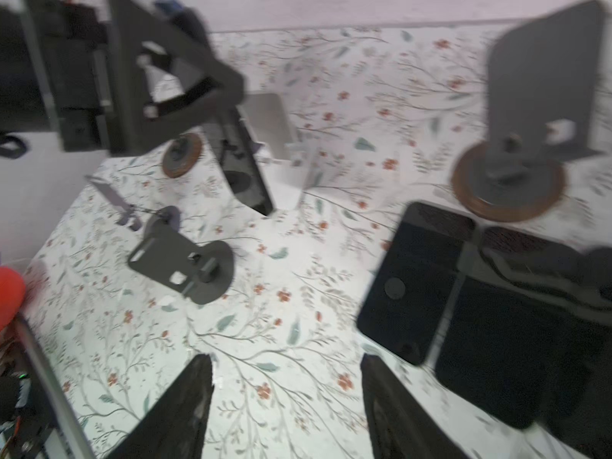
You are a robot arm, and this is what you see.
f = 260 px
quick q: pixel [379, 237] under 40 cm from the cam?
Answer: yes
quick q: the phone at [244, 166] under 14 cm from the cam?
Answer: no
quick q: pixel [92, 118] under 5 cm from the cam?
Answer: no
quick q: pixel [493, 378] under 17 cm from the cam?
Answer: no
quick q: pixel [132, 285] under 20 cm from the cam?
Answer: no
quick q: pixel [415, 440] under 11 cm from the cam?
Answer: yes
